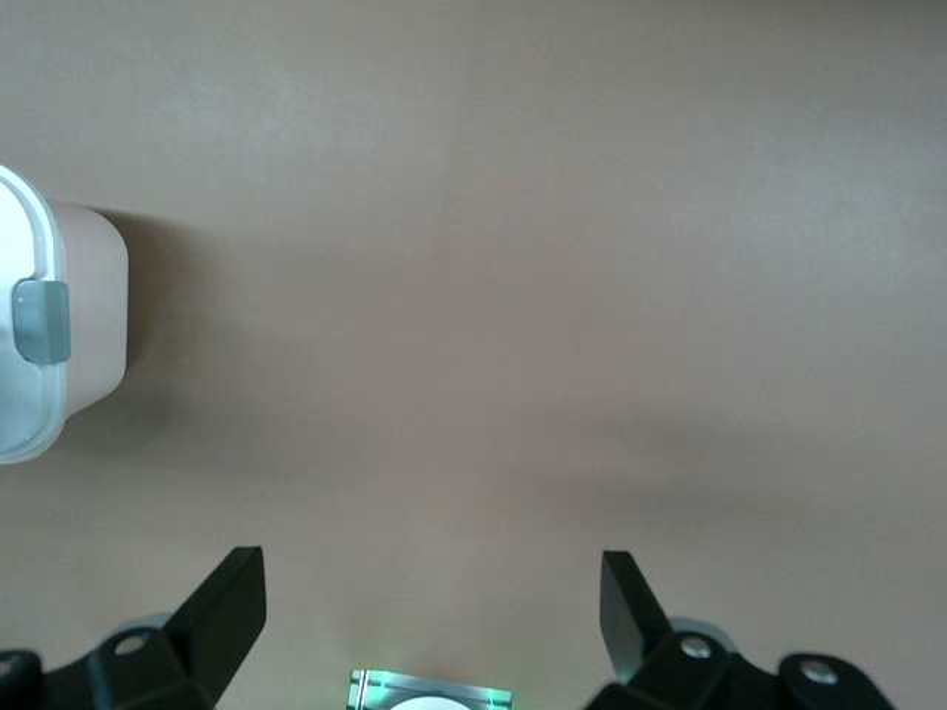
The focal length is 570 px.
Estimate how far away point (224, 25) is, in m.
0.541
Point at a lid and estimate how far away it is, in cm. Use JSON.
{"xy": [34, 295], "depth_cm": 42.6}
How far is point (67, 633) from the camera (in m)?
0.671
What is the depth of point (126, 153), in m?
0.563
